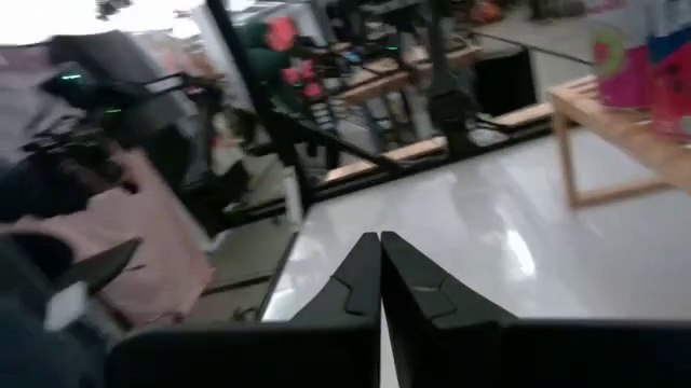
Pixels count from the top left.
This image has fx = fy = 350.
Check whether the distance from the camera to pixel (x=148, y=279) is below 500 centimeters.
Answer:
Yes
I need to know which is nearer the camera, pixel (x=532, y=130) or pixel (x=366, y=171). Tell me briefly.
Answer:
Pixel (x=532, y=130).
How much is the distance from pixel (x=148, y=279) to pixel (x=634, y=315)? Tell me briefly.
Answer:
My estimate is 241.3 centimeters.
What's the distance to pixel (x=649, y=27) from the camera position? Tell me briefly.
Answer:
I'd estimate 23.6 centimeters.
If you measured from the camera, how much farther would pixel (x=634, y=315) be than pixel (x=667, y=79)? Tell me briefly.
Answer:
Depth difference is 9.4 centimeters.
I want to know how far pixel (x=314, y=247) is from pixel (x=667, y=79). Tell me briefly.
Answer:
Estimated: 53.0 centimeters.
